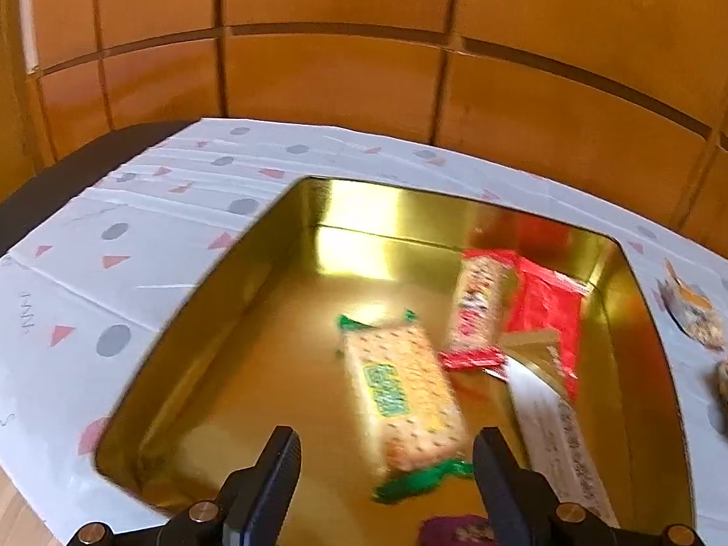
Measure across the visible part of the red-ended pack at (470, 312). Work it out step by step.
Physical size ≈ 3.5 cm
Endpoints: (451, 310), (504, 316)
Size in pixels = sqrt((504 - 451)^2 + (316 - 310)^2) = 53 px
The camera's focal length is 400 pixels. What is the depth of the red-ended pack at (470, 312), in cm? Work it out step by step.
Depth = focal length * physical size / size in pixels = 400 * 3.5 / 53 = 26.4 cm
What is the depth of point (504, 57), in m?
0.412
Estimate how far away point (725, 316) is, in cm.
32.8
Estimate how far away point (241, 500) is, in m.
0.078
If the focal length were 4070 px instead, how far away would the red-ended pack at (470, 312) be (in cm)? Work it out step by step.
Depth = focal length * physical size / size in pixels = 4070 * 3.5 / 53 = 268.8 cm
